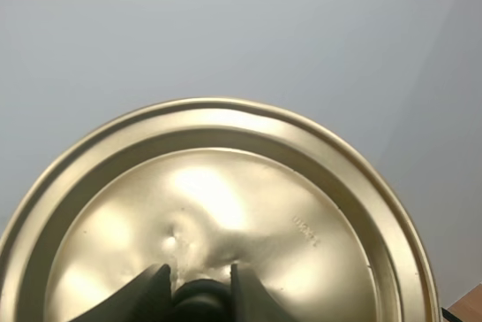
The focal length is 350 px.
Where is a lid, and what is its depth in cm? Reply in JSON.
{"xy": [202, 187], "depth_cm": 14.3}
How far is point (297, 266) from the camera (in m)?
0.136
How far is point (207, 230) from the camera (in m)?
0.139
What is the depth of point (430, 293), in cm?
12.5
